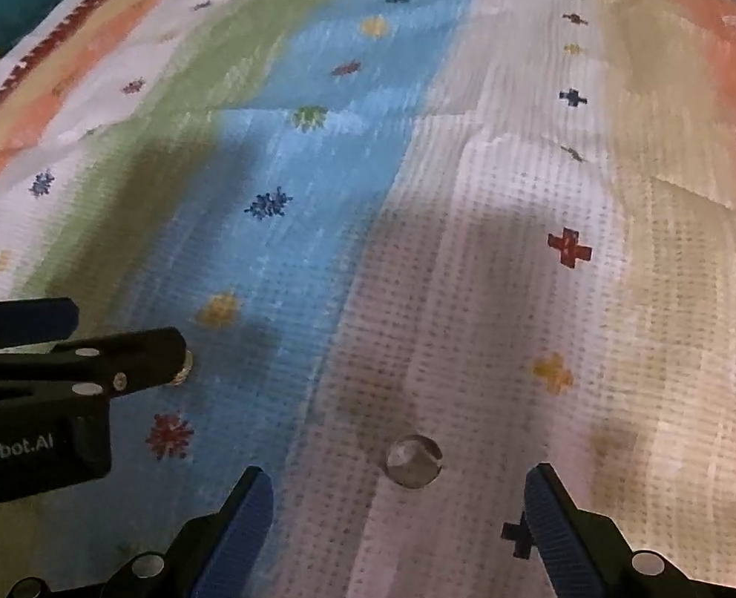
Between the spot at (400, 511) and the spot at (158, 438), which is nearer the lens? The spot at (400, 511).
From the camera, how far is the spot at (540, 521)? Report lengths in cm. 9.8 centimeters.
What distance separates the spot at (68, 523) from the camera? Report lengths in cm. 15.2 centimeters.
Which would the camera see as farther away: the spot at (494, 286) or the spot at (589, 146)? The spot at (589, 146).
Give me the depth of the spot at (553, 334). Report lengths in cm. 16.0 centimeters.
